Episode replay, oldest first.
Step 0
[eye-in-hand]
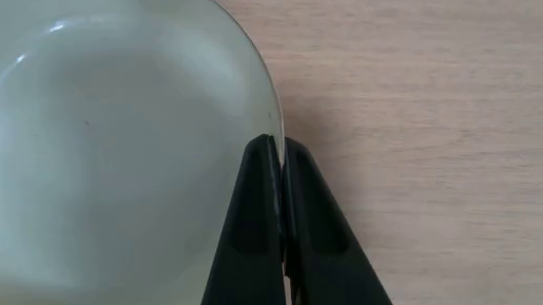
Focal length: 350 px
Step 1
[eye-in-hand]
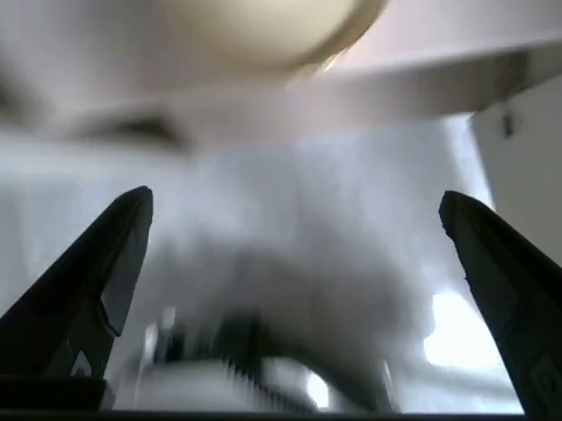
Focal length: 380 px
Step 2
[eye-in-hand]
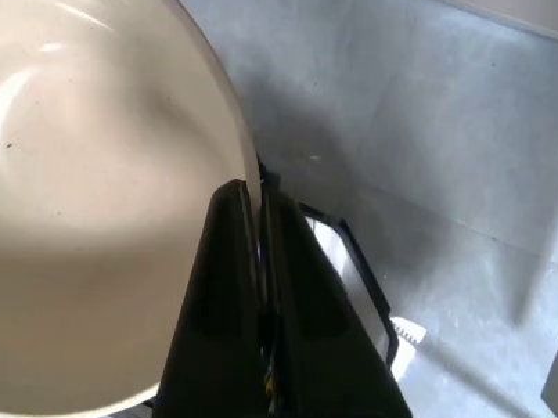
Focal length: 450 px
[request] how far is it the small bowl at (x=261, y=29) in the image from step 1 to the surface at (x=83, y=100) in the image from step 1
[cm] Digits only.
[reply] 13.7
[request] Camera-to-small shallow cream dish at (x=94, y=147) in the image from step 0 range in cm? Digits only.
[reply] 16.2
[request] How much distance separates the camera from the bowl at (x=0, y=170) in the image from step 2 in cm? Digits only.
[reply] 16.7
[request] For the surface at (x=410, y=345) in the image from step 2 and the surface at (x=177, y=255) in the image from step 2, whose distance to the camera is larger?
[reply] surface at (x=410, y=345) in the image from step 2
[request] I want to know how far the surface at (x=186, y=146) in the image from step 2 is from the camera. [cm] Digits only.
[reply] 15.1
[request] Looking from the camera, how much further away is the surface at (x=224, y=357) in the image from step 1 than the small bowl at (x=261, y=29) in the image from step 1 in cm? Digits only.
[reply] 24.9
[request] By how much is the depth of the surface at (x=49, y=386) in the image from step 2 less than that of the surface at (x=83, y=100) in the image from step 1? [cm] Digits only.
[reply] 12.5
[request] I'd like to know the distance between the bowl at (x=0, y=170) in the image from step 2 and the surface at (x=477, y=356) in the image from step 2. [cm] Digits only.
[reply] 72.3
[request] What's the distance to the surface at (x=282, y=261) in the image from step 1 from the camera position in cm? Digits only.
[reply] 66.5
